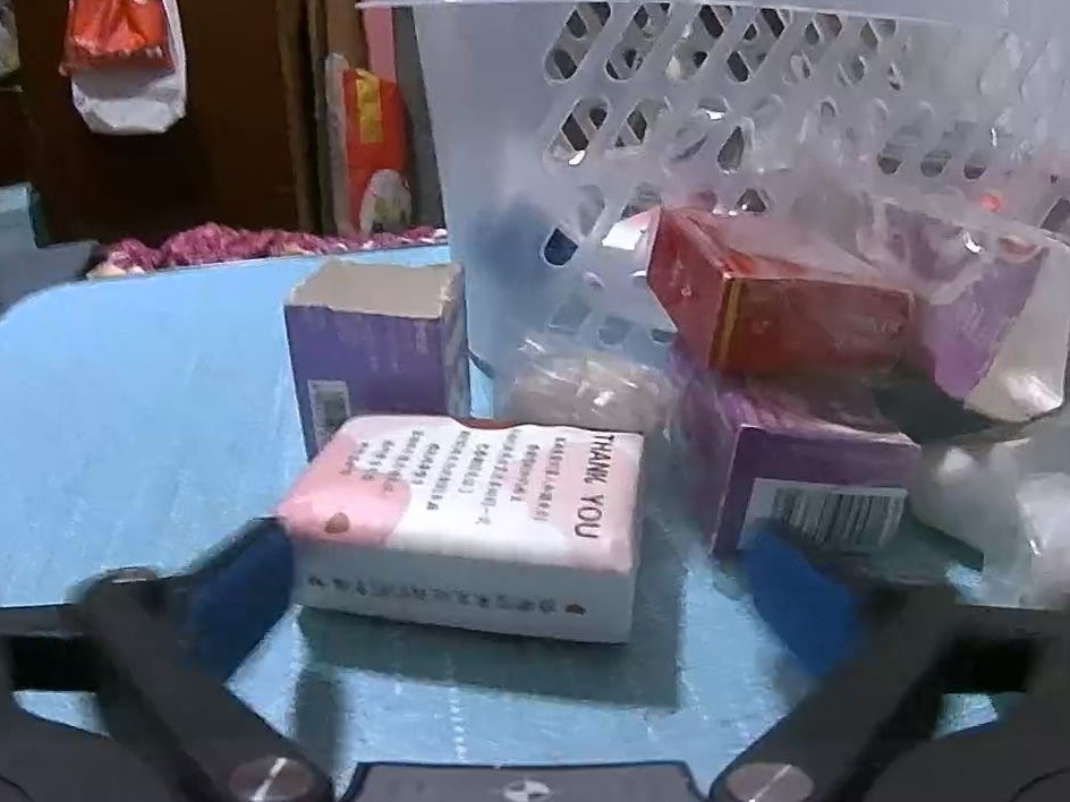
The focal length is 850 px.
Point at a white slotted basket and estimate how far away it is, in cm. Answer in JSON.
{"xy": [745, 68], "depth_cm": 22.1}
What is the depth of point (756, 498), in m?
0.174
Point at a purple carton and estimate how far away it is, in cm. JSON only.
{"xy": [988, 306], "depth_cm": 16.5}
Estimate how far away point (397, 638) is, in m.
0.163
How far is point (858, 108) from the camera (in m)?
0.222
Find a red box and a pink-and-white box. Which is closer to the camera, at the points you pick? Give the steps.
Red box: at (779, 306), depth ~ 17.9 cm
Pink-and-white box: at (472, 515), depth ~ 14.1 cm
Depths: 14.1 < 17.9
Closer: pink-and-white box
